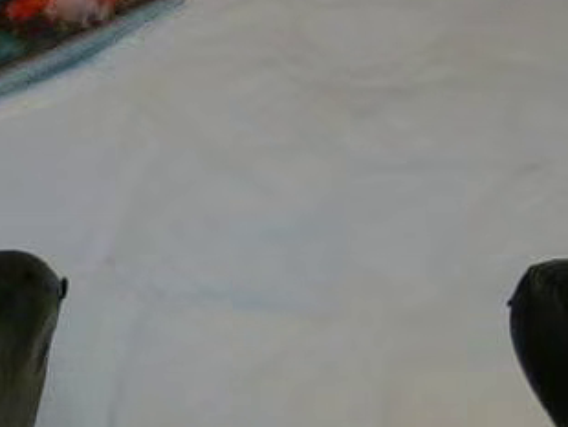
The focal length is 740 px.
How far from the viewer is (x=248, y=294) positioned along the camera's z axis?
34.5cm

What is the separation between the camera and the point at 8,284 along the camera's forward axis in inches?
3.50

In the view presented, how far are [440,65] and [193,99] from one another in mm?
170

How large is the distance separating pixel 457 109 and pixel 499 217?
0.361 ft

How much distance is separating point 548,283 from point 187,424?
221mm

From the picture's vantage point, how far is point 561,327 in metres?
0.094

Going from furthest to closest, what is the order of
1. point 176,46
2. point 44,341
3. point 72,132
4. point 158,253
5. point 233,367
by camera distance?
point 176,46, point 72,132, point 158,253, point 233,367, point 44,341

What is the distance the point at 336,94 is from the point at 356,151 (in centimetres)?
7.2

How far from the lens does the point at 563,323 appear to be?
0.305 feet

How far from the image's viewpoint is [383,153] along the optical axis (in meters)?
0.430

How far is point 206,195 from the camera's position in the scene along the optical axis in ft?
1.359

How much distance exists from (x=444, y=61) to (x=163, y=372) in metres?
0.310

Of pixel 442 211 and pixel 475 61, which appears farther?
pixel 475 61

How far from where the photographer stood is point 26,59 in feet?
1.713

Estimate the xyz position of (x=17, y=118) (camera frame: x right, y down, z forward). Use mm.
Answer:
(-184, -65, 501)

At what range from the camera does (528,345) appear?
103 millimetres

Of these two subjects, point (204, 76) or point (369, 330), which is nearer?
point (369, 330)

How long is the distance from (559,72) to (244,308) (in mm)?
282

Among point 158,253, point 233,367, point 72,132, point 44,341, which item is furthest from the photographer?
point 72,132

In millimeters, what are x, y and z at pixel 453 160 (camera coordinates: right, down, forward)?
(93, -29, 419)

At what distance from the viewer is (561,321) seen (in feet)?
0.307

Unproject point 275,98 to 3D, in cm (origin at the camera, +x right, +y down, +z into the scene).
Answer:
(-0.6, -7.6, 49.6)

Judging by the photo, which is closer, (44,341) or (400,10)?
(44,341)
